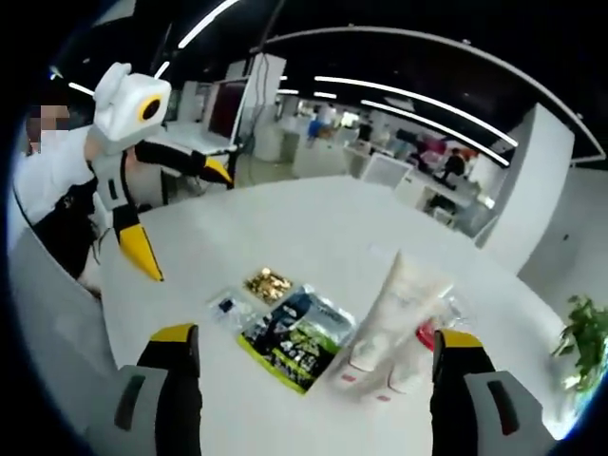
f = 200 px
**Question:** Which is further off, point (155,189) or point (342,316)?
**Answer:** It's point (155,189).

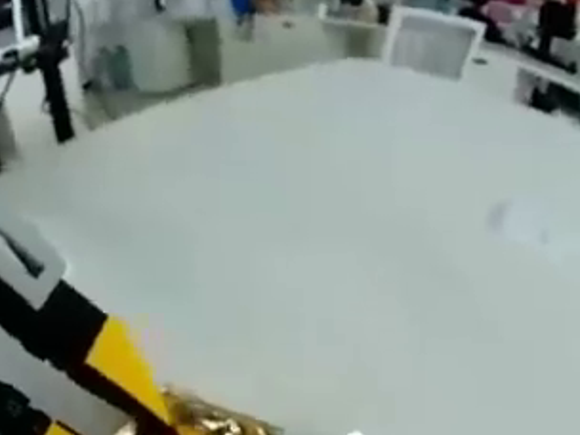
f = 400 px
**Question:** Which is further off, point (346,52) or point (186,367)?
**Answer:** It's point (346,52).

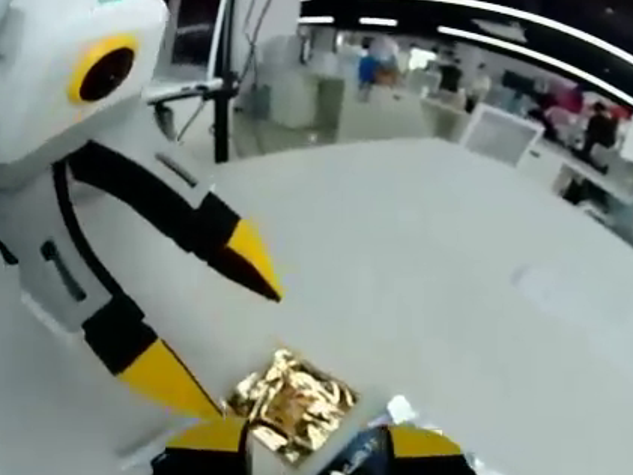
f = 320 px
**Question:** Which is further off, point (102,116) or point (289,51)?
**Answer:** It's point (289,51).

